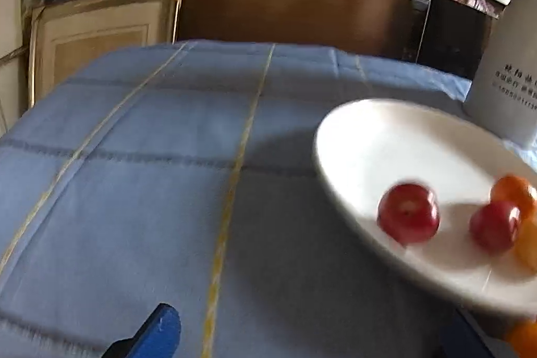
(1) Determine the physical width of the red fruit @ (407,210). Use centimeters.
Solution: 3.8
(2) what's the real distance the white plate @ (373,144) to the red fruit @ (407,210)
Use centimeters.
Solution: 12.7
